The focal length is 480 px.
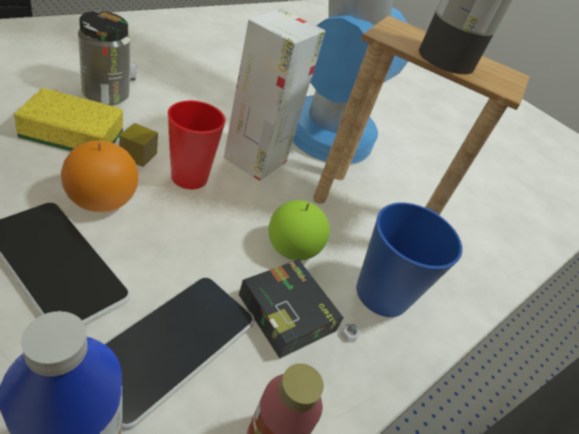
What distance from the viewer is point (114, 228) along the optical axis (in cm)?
52.0

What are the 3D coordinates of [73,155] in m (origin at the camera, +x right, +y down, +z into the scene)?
(-0.222, -0.063, 0.490)

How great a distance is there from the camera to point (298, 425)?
0.336 m

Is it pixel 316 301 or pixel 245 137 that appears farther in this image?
pixel 245 137

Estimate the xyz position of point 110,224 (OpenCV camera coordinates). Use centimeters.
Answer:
(-19.6, 0.8, 52.3)

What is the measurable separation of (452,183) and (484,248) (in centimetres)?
16.9

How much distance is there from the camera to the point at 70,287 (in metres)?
0.447

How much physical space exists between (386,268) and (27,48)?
25.32 inches

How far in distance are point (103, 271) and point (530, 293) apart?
1.672 ft

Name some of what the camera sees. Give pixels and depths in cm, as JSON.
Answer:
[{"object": "cup", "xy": [191, 144], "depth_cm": 53.5}, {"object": "bottle", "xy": [289, 402], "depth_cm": 32.8}, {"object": "sponge", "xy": [67, 120], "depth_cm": 57.6}, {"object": "box", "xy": [270, 90], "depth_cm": 55.3}]

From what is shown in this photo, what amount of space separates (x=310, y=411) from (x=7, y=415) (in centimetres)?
18.8

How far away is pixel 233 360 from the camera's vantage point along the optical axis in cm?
44.2

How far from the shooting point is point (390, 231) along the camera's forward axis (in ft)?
1.722

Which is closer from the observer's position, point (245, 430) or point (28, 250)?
point (245, 430)

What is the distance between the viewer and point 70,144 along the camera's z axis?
582 millimetres

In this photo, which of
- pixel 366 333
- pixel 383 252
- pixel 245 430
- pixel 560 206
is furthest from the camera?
pixel 560 206

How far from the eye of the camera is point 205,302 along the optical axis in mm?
470

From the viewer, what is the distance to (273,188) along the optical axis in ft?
2.075
